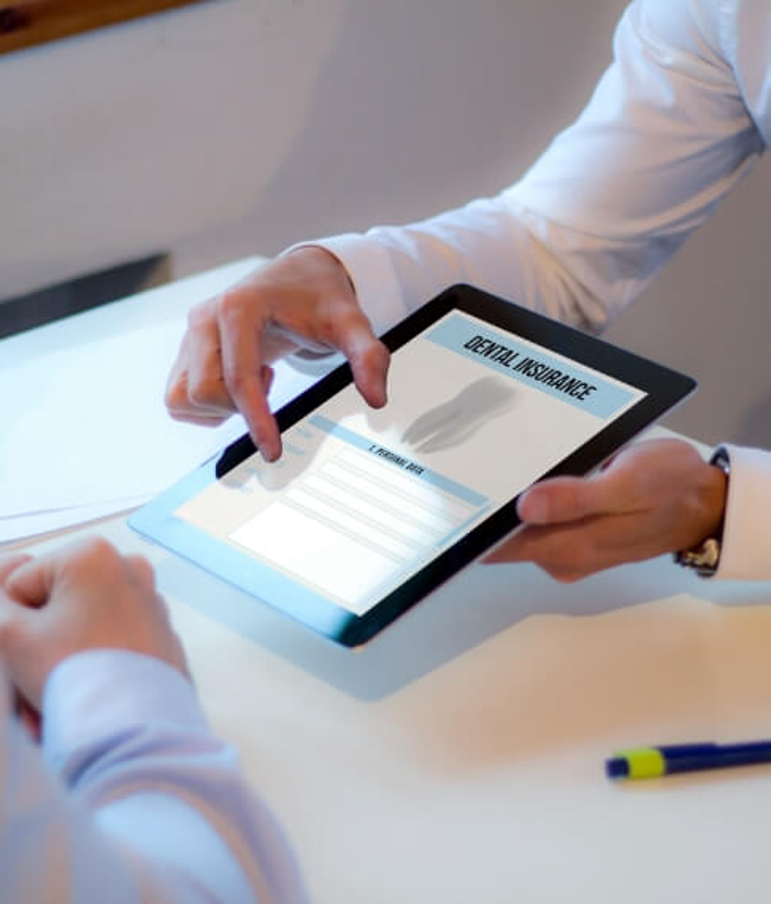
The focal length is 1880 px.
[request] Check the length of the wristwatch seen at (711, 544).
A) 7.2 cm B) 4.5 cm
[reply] A
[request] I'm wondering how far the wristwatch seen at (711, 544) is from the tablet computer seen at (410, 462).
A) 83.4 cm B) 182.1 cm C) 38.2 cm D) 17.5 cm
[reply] D
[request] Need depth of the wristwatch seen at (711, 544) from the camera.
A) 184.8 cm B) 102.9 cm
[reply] B
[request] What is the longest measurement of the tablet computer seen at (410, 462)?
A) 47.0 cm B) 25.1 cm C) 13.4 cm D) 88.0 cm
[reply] B
